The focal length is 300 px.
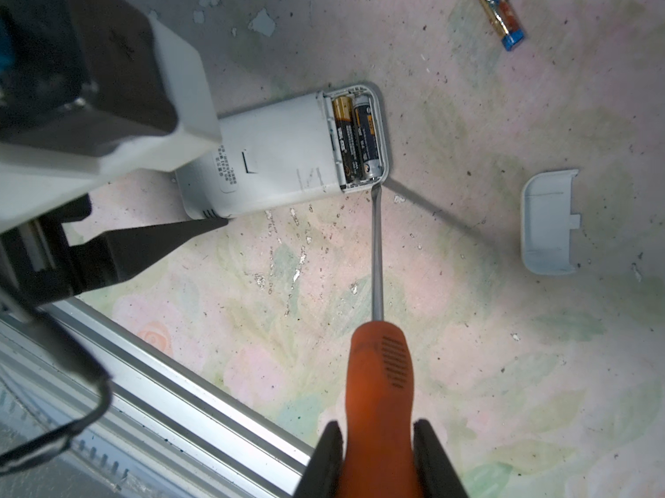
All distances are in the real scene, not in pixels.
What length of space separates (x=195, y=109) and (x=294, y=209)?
0.350ft

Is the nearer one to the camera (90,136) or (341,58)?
(90,136)

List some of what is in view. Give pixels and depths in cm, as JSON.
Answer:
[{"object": "curved white battery cover", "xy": [547, 221], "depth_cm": 16.4}, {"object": "pale floral tabletop", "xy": [585, 355], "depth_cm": 16.8}, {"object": "orange-handled flat-blade screwdriver", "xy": [376, 369], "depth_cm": 8.6}]

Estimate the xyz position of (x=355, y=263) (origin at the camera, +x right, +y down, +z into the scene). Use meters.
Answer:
(0.017, 0.010, 0.200)

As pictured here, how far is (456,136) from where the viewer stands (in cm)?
17.4

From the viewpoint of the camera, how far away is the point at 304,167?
185mm

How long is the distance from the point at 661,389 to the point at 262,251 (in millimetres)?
277

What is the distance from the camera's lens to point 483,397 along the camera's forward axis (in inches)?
7.40

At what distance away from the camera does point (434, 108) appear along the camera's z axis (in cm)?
17.6

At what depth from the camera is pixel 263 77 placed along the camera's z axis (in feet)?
0.658

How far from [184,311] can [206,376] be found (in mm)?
51

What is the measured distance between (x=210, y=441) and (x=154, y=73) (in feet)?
0.828

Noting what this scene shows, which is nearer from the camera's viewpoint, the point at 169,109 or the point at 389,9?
the point at 169,109

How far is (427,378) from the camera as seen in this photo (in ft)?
0.644

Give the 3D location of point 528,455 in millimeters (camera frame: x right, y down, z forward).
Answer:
(138, 136, 185)

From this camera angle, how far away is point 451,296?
0.609 ft

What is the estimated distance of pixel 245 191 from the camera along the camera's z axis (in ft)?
0.642

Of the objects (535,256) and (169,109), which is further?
(535,256)
